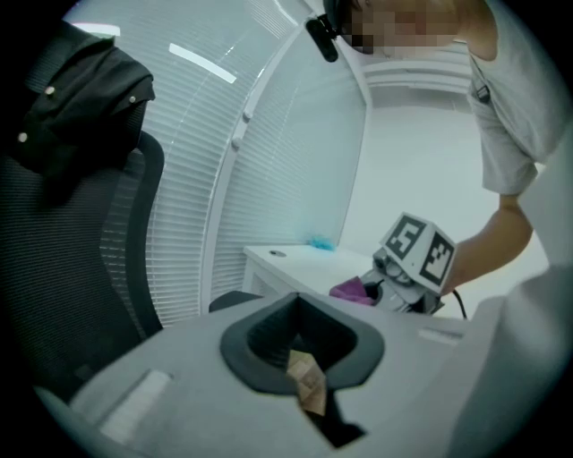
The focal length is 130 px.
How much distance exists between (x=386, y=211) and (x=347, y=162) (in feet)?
1.921

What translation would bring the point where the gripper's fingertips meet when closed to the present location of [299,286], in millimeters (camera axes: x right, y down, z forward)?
(13, 93, 208)

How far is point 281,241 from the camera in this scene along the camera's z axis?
2.239ft

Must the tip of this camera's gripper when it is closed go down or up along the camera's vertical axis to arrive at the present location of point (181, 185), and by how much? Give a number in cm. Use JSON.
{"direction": "up", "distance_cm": 17.5}

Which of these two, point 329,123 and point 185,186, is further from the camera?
point 329,123

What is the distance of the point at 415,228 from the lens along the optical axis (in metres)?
0.128

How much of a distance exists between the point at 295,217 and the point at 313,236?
255mm

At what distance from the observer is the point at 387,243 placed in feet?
0.564

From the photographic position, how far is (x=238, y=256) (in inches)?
20.18

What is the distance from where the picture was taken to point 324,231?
1009mm

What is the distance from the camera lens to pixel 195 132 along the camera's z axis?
0.974 feet

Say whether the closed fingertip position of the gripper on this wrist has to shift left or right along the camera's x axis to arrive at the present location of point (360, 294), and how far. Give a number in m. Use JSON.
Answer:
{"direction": "right", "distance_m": 0.100}

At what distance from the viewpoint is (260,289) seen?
458mm

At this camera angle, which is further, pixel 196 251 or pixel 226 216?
pixel 226 216

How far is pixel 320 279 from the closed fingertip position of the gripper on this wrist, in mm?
274

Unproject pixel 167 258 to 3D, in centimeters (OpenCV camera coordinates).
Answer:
(-37.2, 9.2, 31.9)

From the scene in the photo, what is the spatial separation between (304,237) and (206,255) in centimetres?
57.0

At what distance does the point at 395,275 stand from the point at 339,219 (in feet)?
3.603

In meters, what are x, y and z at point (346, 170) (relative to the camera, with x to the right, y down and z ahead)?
(0.484, -0.498, 1.066)

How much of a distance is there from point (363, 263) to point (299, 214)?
44.5 centimetres

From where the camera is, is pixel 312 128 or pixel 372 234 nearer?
pixel 312 128

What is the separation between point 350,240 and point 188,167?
1.327 meters

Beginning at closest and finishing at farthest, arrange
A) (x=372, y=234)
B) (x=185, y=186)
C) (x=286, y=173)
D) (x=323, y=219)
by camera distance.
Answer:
(x=185, y=186)
(x=286, y=173)
(x=323, y=219)
(x=372, y=234)

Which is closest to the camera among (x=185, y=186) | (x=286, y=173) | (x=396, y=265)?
(x=396, y=265)

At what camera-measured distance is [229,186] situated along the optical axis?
42.5 centimetres

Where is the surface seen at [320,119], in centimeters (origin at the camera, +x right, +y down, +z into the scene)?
(18.0, -65.3, 67.0)

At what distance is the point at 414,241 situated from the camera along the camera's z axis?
0.122 metres
